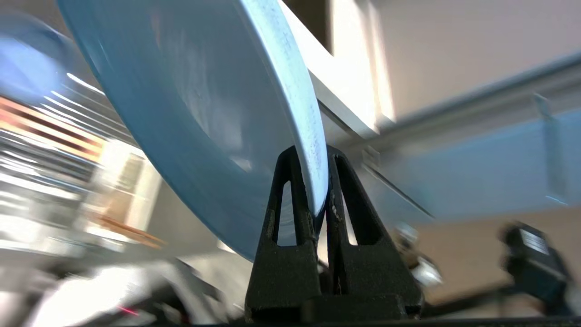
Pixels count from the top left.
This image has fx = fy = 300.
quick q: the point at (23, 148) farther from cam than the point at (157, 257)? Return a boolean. False
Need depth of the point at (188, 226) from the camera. 52.3cm
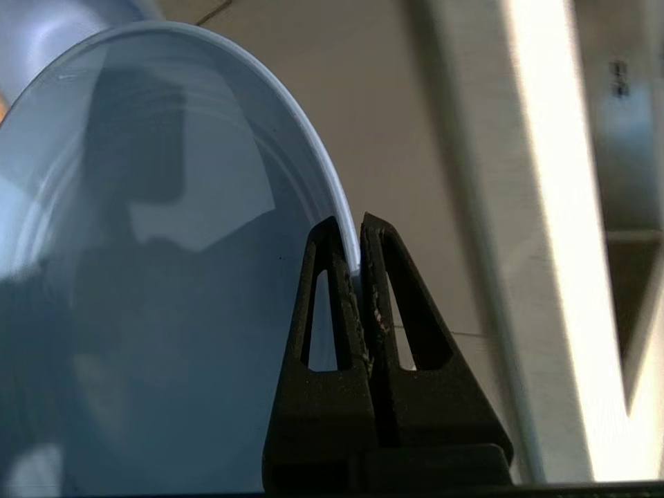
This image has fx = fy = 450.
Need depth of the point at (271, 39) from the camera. 35.7cm
